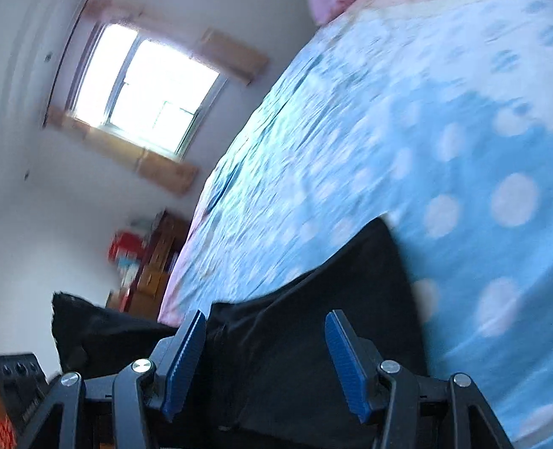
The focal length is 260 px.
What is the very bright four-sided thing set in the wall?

A window

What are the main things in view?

Spotted sheet, black cloth, window, wooden furniture, gripper fingers

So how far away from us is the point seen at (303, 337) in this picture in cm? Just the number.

20.5

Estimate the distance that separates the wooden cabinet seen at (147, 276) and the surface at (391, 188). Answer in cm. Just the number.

217.5

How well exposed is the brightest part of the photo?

It is overexposed and washed out to white.

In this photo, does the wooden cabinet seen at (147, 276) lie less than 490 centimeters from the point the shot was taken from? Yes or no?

yes

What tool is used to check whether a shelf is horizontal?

A spirit level

